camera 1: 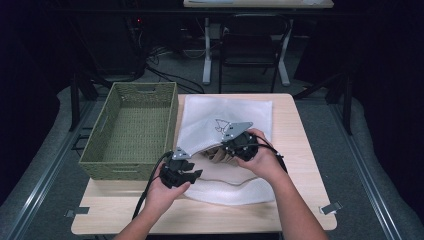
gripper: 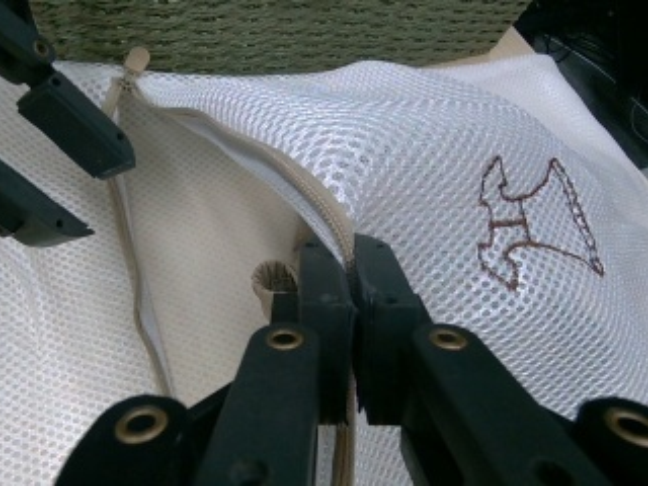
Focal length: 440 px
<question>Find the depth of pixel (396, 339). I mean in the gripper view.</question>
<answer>Approximately 7.9 centimetres.</answer>
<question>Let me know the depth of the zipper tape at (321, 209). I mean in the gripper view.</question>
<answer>Approximately 10.6 centimetres.</answer>
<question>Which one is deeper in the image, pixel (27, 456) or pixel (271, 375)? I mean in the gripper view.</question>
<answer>Pixel (27, 456).</answer>
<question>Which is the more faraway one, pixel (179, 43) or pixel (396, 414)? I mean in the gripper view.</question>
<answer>Pixel (179, 43).</answer>
